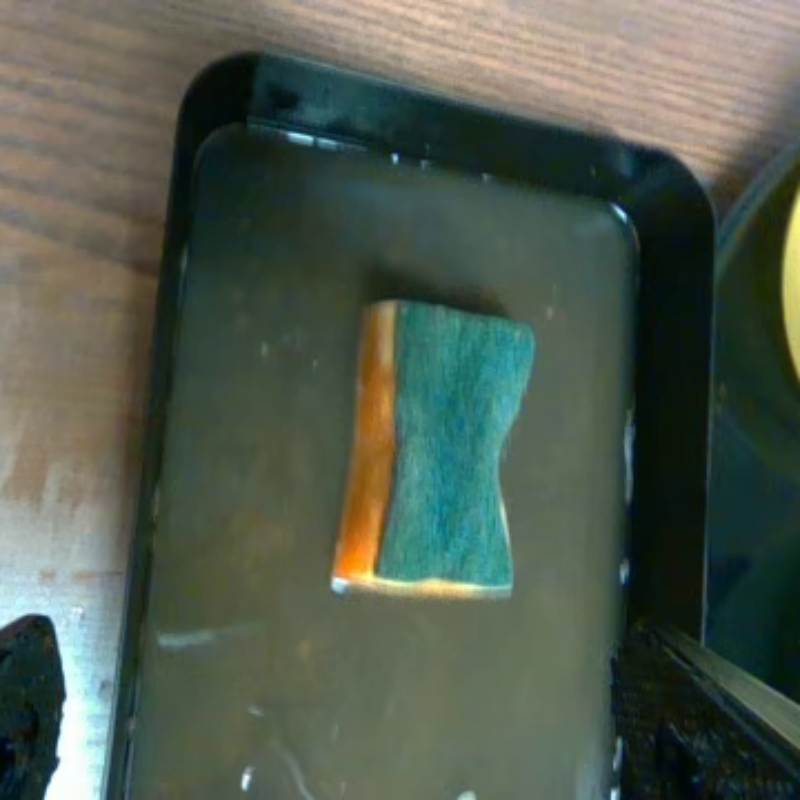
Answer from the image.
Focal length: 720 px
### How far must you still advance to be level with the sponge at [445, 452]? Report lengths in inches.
5.0

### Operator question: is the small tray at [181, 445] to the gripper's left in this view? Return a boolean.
True

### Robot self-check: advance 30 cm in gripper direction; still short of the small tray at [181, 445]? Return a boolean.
False

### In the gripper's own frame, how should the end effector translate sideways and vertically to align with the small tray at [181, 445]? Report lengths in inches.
left 2.0; down 1.6

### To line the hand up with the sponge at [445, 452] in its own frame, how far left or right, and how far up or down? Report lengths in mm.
right 33; down 42

